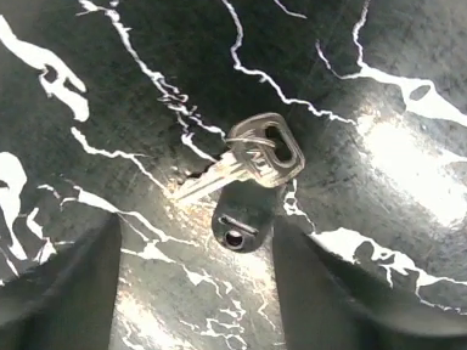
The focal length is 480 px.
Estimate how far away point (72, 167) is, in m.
0.189
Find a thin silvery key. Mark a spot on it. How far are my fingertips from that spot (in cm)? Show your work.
Where the fingertips would meet: at (196, 226), depth ≈ 14.9 cm
Thin silvery key: at (265, 156), depth ≈ 17.2 cm
Ahead = object depth - fingertip depth = 17.2 - 14.9 = 2.3 cm
Right of the fingertips ≈ 2.5 cm
Down from the fingertips ≈ -2.2 cm
Total distance = sqrt(ahead^2 + right^2 + down^2) = sqrt(2.3^2 + 2.5^2 + (-2.2)^2) = 4.0 cm
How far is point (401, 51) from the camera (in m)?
0.152
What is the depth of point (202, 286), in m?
0.196
